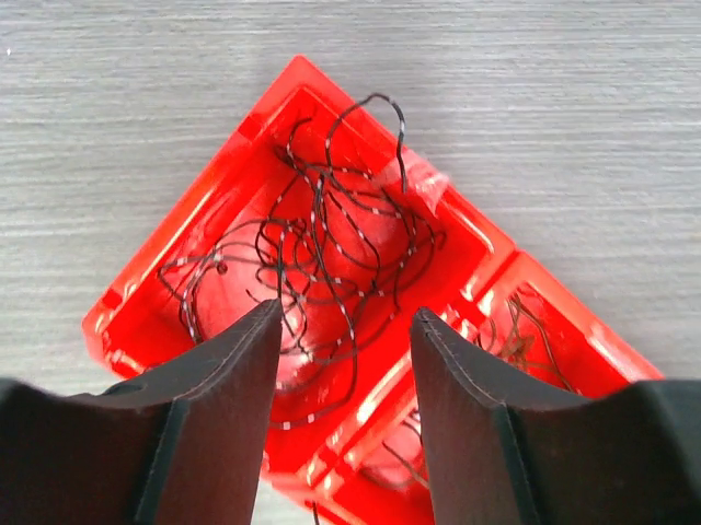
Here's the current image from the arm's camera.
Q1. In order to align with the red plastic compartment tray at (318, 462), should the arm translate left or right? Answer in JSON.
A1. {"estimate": "left"}

